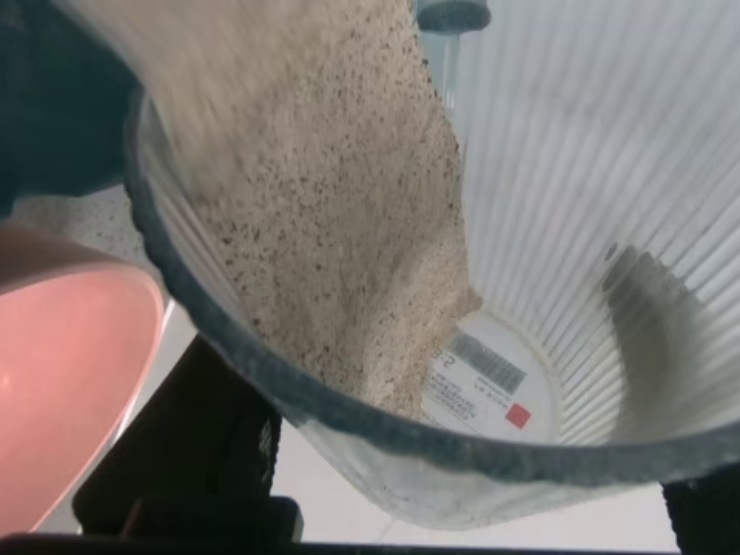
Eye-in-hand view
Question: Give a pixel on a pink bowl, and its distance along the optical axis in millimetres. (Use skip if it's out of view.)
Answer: (19, 384), 192 mm

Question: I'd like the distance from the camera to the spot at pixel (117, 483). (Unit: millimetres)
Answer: 70 mm

